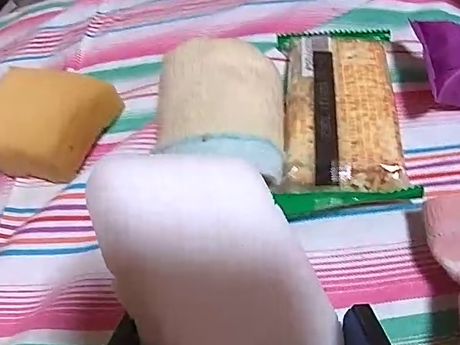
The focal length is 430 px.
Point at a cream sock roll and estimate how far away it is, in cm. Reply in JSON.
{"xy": [214, 102], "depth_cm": 16.4}
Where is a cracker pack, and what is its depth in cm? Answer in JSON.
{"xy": [340, 116], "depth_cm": 17.6}
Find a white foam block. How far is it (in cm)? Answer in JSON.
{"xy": [214, 325], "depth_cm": 10.1}
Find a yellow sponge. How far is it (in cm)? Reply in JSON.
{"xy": [40, 123], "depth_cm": 18.4}
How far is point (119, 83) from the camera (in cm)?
23.8
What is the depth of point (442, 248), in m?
0.142
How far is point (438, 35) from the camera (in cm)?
18.3
